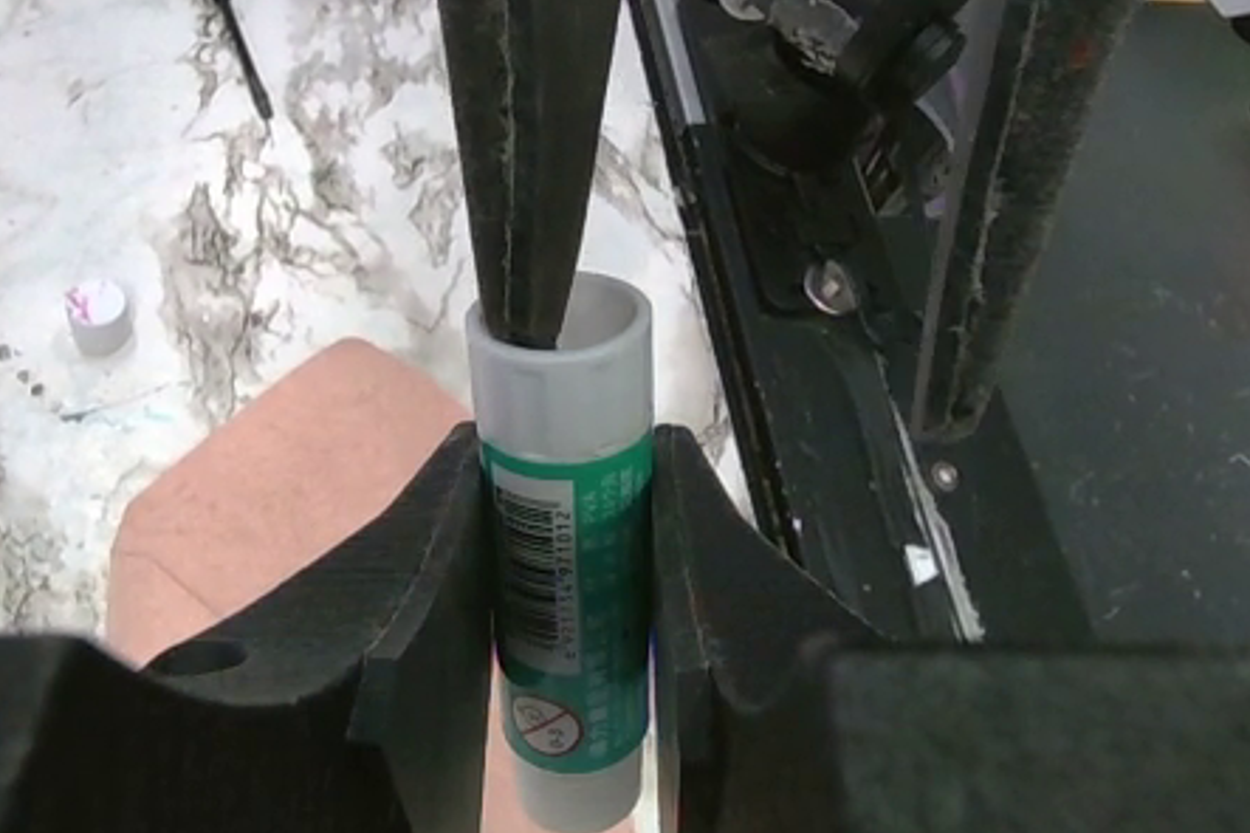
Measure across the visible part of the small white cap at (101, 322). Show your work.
Actual size ≈ 2.7 cm
Edge pixels: (88, 281), (112, 353)
Size in the image = √((112 - 88)² + (353 - 281)²) = 76 px
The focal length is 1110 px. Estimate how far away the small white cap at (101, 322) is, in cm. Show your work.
Depth = focal length × actual size / size in the image = 1110 × 2.7 / 76 = 39.4 cm
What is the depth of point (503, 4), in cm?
9.7
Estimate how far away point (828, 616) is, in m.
0.084
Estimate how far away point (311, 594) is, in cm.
8.8
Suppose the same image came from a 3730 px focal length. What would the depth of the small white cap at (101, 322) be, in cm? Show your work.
Depth = focal length × actual size / size in the image = 3730 × 2.7 / 76 = 132.5 cm
